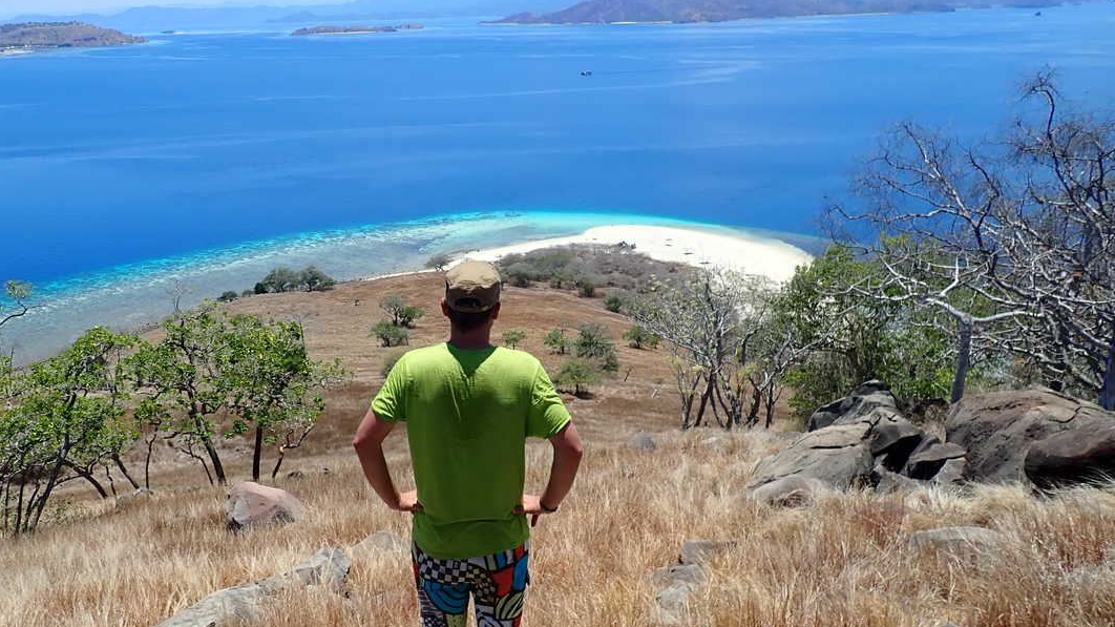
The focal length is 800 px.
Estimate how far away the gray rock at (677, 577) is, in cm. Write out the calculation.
Opposite edges: (651, 577), (703, 573)
Physical size ≈ 37.5 cm
Size in the image = √((703 - 651)² + (577 - 573)²) = 52 px
Depth = focal length × physical size / size in the image = 800 × 37.5 / 52 = 576.9 cm
